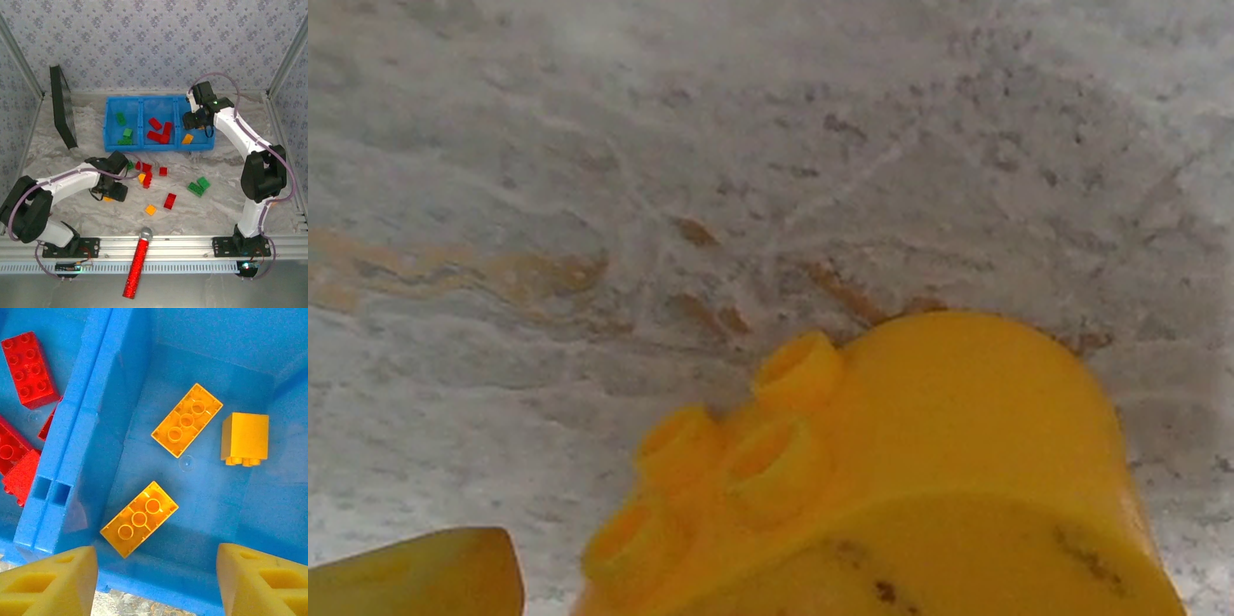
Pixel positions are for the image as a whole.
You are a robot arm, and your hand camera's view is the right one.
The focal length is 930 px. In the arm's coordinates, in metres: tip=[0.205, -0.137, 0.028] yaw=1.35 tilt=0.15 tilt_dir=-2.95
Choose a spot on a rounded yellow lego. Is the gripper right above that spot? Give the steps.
Rounded yellow lego: pixel (919, 487)
Where the gripper would land: (873, 576)
Offset right in the picture ≈ 0.006 m
Offset up in the picture ≈ 0.021 m
Picture right, in the arm's axes = (cos(yaw), sin(yaw)) = (cos(1.35), sin(1.35)) = (0.219, 0.976)
Picture up, in the arm's axes = (-sin(yaw), cos(yaw)) = (-0.976, 0.219)
Move = offset right * picture right + offset up * picture up = 0.006 * (0.219, 0.976) + 0.021 * (-0.976, 0.219) = (-0.019, 0.010) m
Target = tip + move = (0.205, -0.137) + (-0.019, 0.010) = (0.186, -0.127) m
Distance to move = sqrt((-0.019)^2 + 0.010^2) = 0.021 m
Lined up (within 0.02 m)? 0.021 >= 0.02, so no
